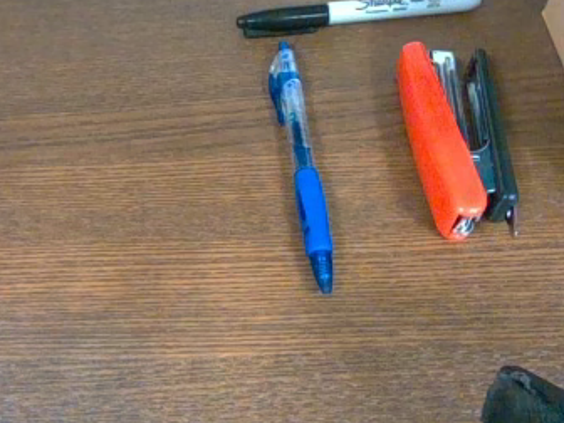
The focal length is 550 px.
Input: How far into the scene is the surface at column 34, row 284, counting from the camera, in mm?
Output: 220 mm.
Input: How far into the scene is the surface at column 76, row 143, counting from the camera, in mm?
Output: 261 mm.
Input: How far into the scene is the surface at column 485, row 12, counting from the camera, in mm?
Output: 318 mm.
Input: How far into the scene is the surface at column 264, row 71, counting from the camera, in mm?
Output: 290 mm.
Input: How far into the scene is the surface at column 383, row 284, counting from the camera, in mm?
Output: 225 mm.
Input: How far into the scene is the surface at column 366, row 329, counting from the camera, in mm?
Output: 214 mm.
